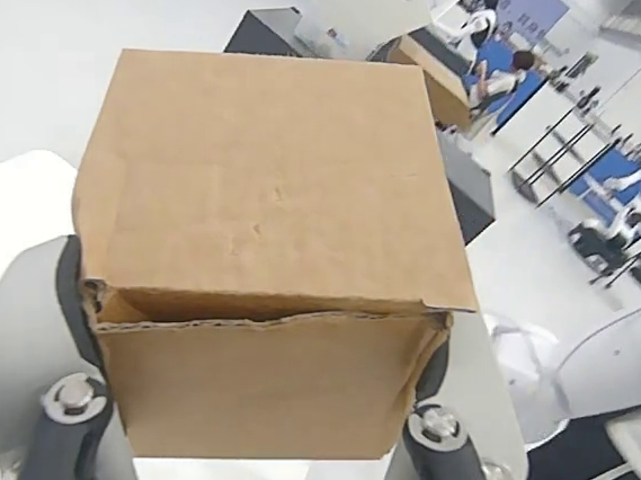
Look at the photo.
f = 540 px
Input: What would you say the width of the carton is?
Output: 73 millimeters
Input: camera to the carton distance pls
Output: 105 millimeters
